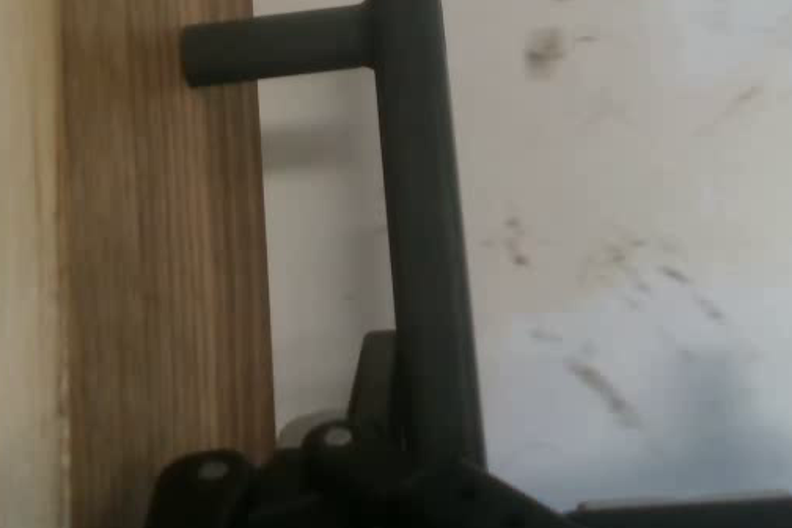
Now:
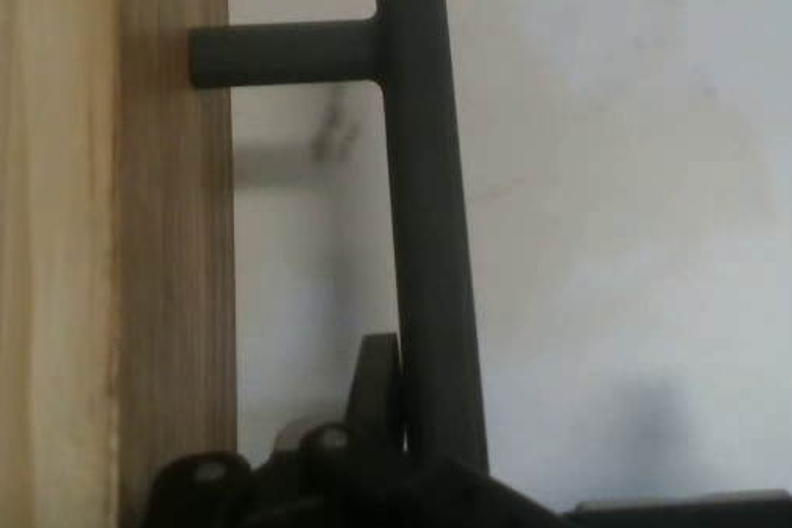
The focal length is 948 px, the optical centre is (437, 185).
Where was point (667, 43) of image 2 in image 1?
out of view
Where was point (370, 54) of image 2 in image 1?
moved
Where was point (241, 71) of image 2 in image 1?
moved
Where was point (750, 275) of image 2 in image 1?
out of view
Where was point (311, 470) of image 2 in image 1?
on the gripper
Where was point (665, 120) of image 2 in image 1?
out of view
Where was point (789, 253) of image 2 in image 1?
out of view
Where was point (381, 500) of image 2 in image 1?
on the gripper
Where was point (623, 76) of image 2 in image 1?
out of view
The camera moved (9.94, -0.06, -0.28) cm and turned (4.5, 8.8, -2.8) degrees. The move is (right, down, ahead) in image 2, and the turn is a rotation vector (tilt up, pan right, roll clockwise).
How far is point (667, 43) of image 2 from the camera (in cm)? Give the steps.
Same point in image 1: out of view, so can't triangulate
Estimated depth: about 28.4 cm
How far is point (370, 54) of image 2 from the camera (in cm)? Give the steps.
Same point in image 1: it moved, so can't triangulate
Estimated depth: about 18.0 cm
